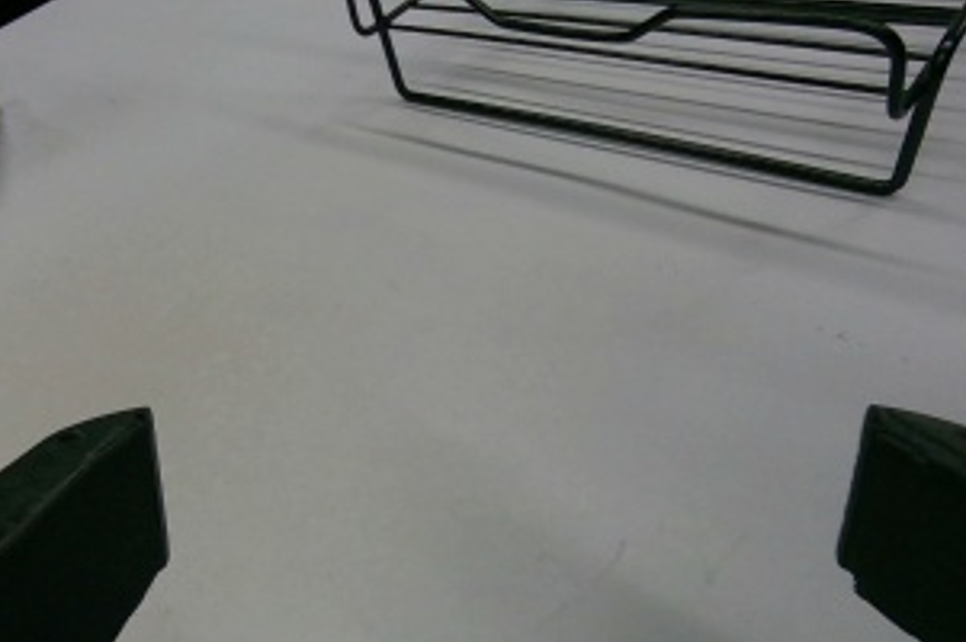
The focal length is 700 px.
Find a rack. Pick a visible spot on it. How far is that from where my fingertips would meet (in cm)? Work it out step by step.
Where the fingertips would meet: at (490, 422), depth ≈ 11.2 cm
Rack: at (794, 91), depth ≈ 24.7 cm
Forward = object depth - fingertip depth = 24.7 - 11.2 = 13.5 cm
Right of the fingertips ≈ 11.9 cm
Down from the fingertips ≈ -11.0 cm
Total distance = √(forward² + right² + down²) = √(13.5² + 11.9² + (-11.0)²) = 21.1 cm
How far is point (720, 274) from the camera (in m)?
0.198
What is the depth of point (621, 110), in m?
0.265
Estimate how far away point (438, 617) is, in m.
0.151
